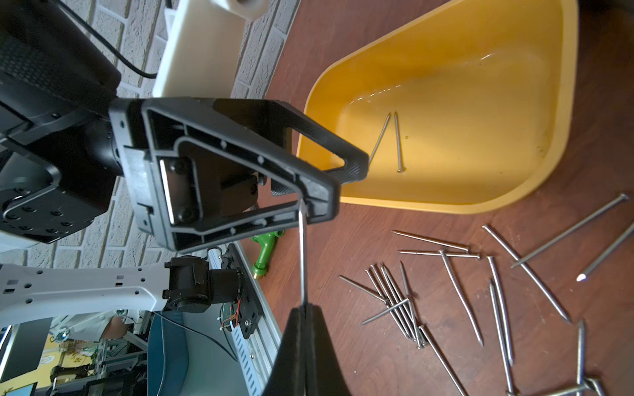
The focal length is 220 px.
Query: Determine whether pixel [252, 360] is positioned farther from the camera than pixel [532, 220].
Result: yes
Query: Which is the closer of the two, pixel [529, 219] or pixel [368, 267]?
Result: pixel [529, 219]
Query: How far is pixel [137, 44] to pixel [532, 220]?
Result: 0.679 m
